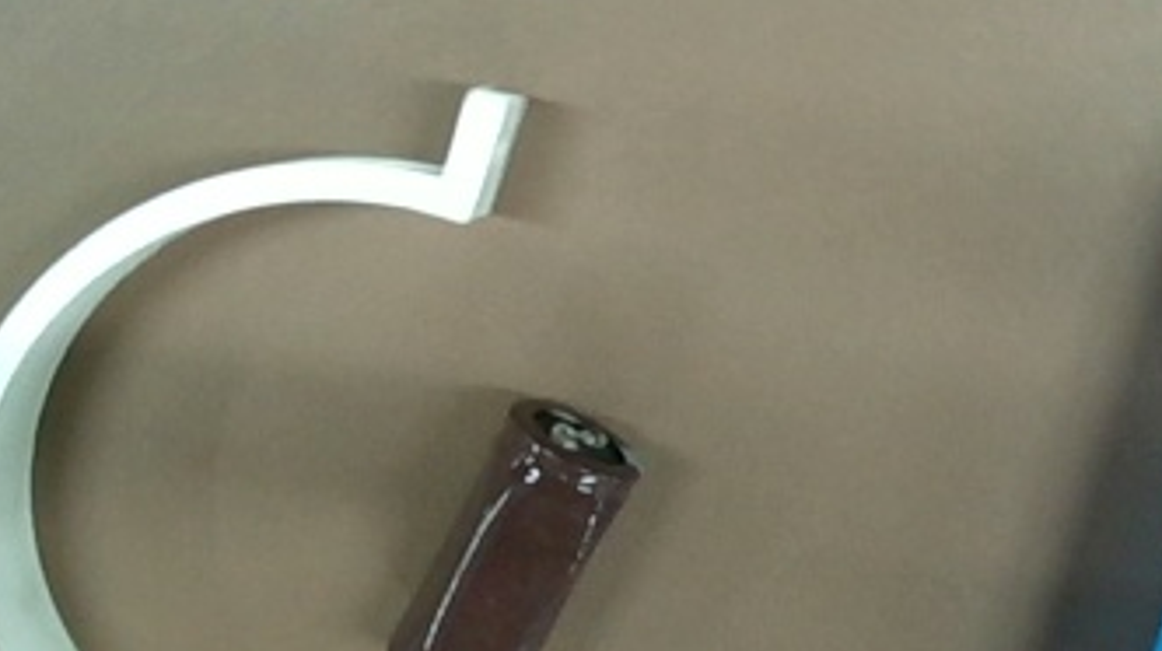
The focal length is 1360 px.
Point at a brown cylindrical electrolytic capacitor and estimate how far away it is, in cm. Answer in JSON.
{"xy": [554, 484], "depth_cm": 26.8}
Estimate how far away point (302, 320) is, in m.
0.286
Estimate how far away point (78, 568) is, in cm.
29.9
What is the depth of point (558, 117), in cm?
27.6
